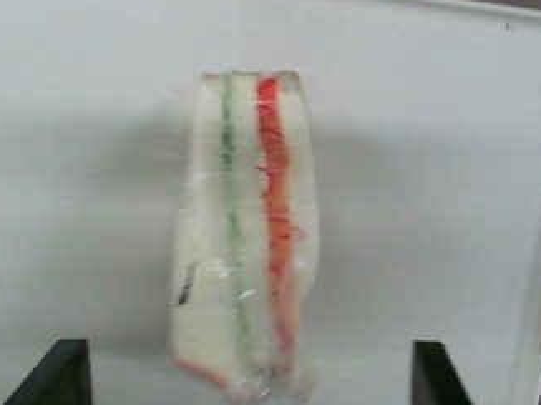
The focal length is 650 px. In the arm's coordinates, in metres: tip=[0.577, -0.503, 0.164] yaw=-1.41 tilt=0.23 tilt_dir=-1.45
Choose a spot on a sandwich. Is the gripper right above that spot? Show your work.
Sandwich: pixel (241, 261)
Spot straight below the gripper: (216, 244)
Offset right in the picture ≈ 0.009 m
Offset up in the picture ≈ -0.007 m
Picture right, in the arm's axes = (cos(yaw), sin(yaw)) = (cos(-1.41), sin(-1.41)) = (0.160, -0.987)
Picture up, in the arm's axes = (-sin(yaw), cos(yaw)) = (0.987, 0.160)
Move = offset right * picture right + offset up * picture up = 0.009 * (0.160, -0.987) + (-0.007) * (0.987, 0.160) = (-0.005, -0.010) m
Target = tip + move = (0.577, -0.503) + (-0.005, -0.010) = (0.572, -0.513) m
Length of the move = sqrt((-0.005)^2 + (-0.010)^2) = 0.011 m
Lined up (within 0.02 m)? 0.011 < 0.02, so yes
